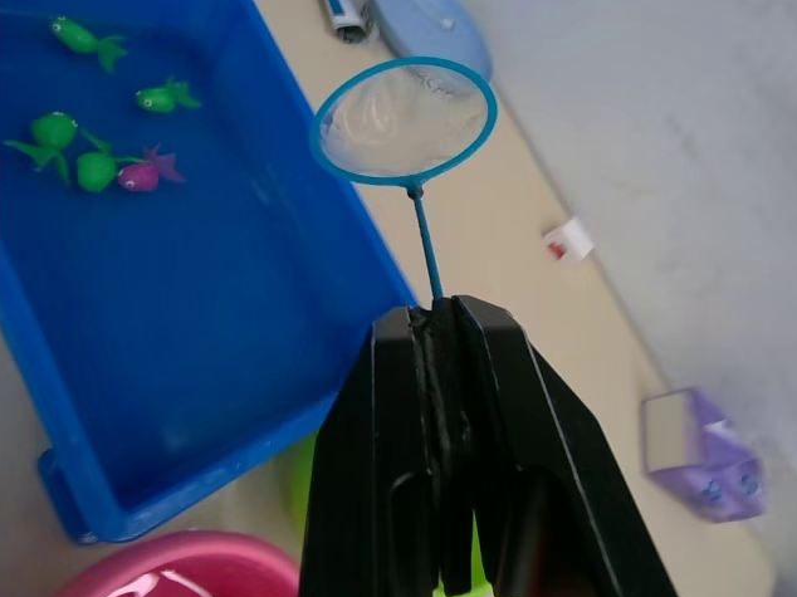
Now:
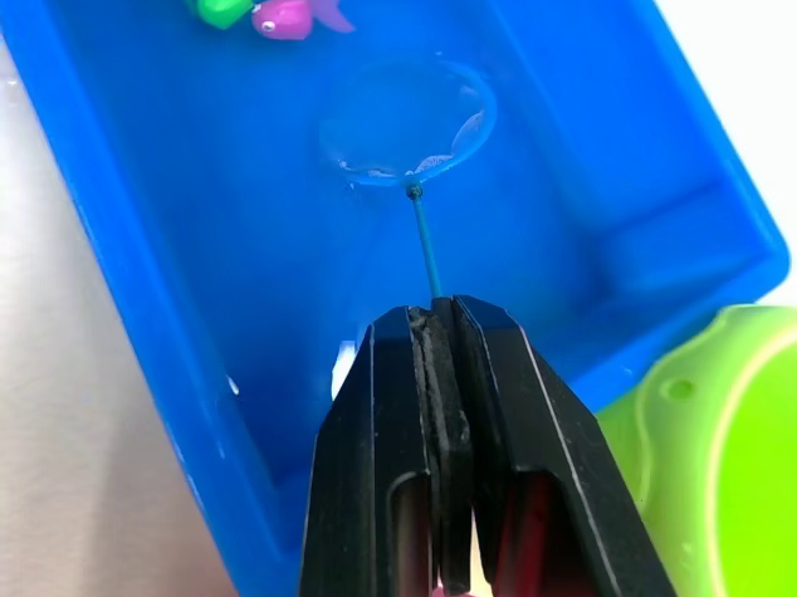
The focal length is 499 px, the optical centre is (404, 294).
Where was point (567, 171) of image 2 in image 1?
[327, 295]
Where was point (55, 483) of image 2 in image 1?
out of view
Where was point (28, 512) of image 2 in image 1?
out of view
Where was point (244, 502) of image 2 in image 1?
[115, 485]
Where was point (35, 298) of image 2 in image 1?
out of view
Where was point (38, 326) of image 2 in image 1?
out of view
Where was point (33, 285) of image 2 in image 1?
out of view
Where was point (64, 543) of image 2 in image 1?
out of view
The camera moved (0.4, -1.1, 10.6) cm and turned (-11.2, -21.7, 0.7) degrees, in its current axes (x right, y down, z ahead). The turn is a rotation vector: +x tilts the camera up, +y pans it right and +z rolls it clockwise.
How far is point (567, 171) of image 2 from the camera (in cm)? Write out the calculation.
Same point in image 1: (327, 295)
Lens distortion: small
Without the rotation = (327, 295) rotated by (11.2, 21.7, -0.7) degrees = (519, 194)
Shift in x = 519 - 567 = -48 px
Pixels from centre = 519 - 404 = 115 px
Depth = (focal length · move right - pixels from centre · move ahead) / shift = (499 · 0.4 - 115 · 10.6) / (-48) = (199.6 - 1219) / (-48) = -1019.4 / (-48) = 21.2 cm
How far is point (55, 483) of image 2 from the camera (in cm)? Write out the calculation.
Same point in image 1: out of view, so can't triangulate
Depth ≈ 15.3 cm
